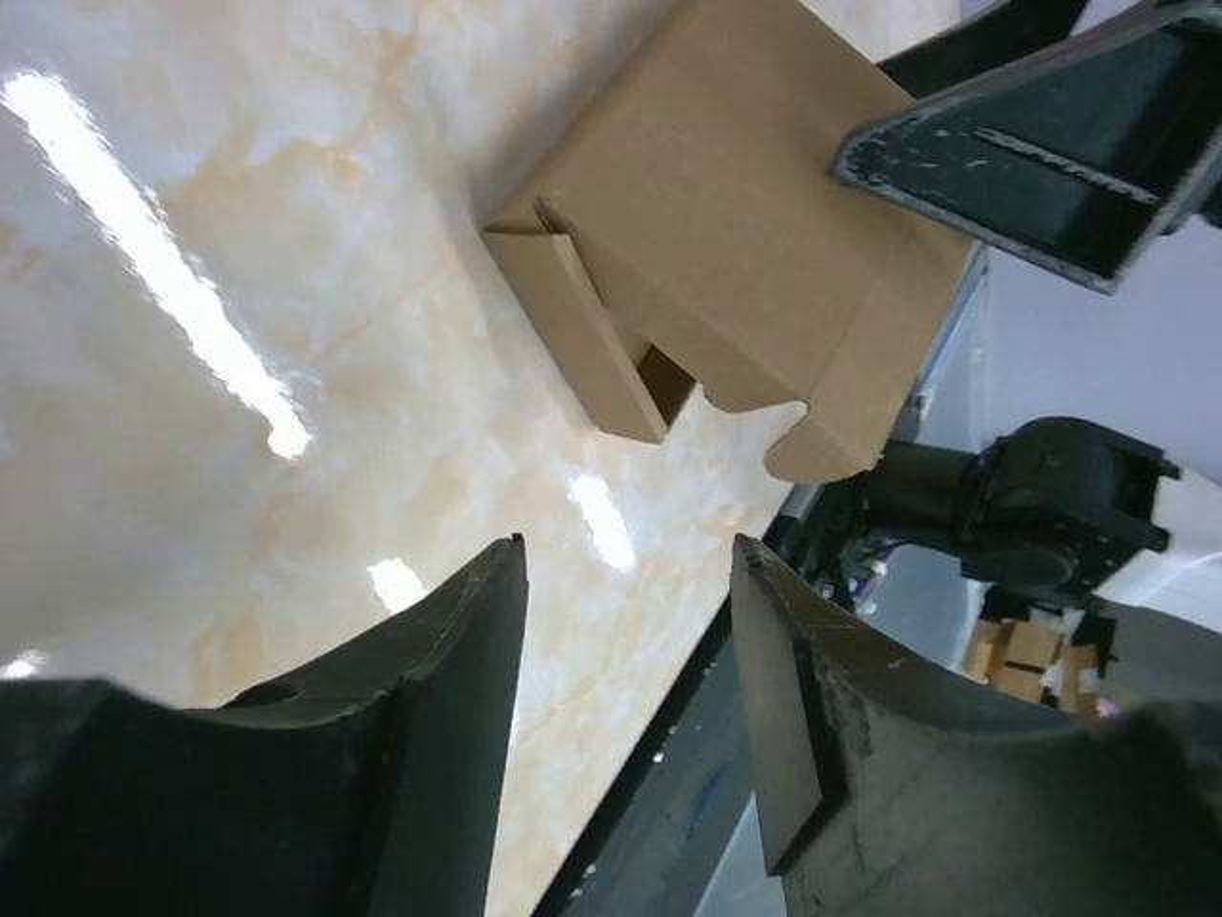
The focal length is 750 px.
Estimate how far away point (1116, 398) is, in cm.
64.5
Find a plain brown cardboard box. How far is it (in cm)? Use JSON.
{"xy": [684, 234], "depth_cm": 19.0}
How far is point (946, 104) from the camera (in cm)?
18.8
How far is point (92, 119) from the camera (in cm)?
12.3
